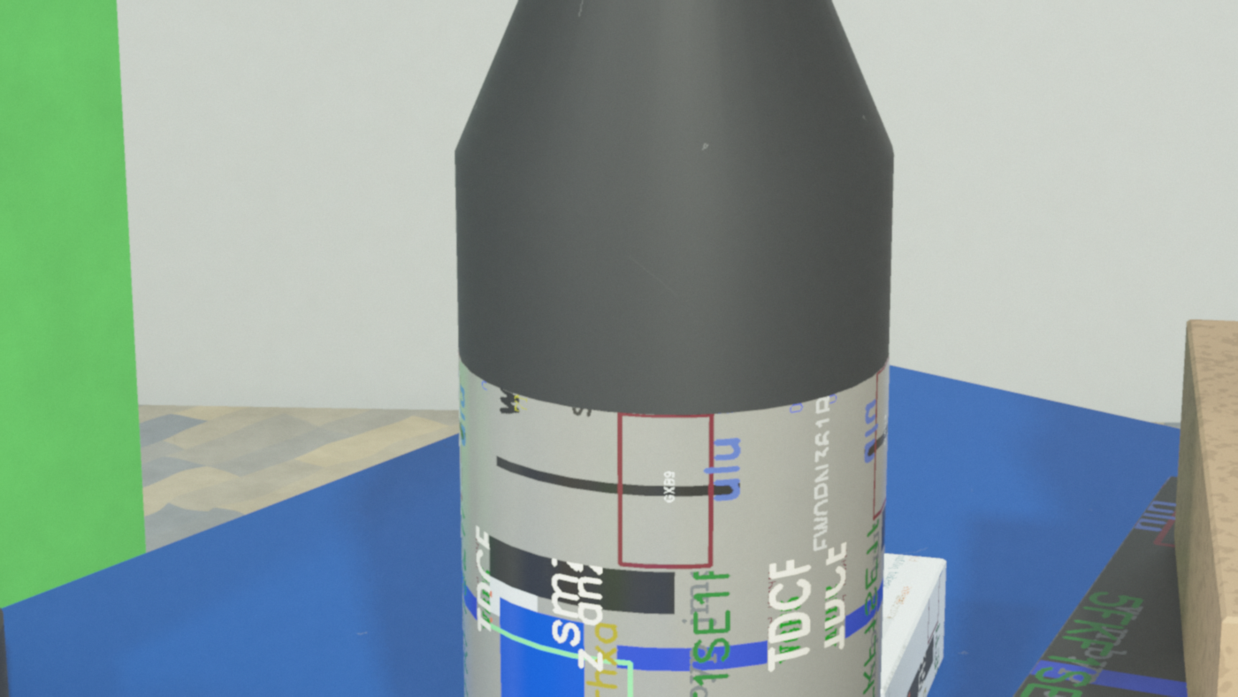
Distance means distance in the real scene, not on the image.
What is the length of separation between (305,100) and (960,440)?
2234mm

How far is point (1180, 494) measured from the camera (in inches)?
23.99

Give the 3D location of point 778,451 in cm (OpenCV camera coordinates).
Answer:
(2.7, 1.7, 48.9)

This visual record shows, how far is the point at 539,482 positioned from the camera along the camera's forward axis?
49.4 cm

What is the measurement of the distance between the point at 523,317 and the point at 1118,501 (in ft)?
1.399

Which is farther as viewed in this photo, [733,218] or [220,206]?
[220,206]

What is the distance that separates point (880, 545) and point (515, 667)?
6.8 cm

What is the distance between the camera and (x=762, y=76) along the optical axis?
1.567 feet

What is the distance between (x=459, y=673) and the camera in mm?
756

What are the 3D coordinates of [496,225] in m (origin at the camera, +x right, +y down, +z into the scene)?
(-0.020, -0.021, 0.489)

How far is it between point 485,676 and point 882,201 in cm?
10.9

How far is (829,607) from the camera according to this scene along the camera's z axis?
0.504m

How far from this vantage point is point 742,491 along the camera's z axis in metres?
0.488

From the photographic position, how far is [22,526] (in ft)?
4.075

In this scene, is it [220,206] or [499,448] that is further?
[220,206]

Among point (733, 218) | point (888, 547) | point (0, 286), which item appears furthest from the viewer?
point (0, 286)

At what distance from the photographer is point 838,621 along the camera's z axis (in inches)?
19.96

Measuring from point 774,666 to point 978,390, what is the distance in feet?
1.614

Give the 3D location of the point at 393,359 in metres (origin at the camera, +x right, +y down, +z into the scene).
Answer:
(-0.245, 0.012, 3.182)

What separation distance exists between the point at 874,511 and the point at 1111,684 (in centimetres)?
7.6

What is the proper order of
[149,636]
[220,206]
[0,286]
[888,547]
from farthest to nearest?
[220,206] → [0,286] → [888,547] → [149,636]

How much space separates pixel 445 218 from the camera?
3.132 m

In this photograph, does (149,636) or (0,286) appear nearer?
(149,636)
